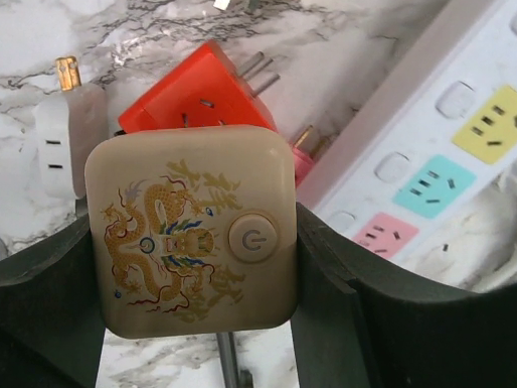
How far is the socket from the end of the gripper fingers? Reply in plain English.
The gap is 12.9 centimetres.
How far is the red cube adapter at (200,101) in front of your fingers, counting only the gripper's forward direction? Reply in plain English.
Close to 6.1 centimetres.
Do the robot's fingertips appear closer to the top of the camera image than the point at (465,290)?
Yes.
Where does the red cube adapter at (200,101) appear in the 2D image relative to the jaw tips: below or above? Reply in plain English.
The red cube adapter at (200,101) appears above the jaw tips in the 2D image.
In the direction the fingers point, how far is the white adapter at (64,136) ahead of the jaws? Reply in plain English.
5.1 centimetres forward.
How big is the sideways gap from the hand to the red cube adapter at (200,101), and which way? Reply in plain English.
Around 0.4 centimetres left.
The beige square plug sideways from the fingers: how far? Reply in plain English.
My estimate is 0.2 centimetres left.
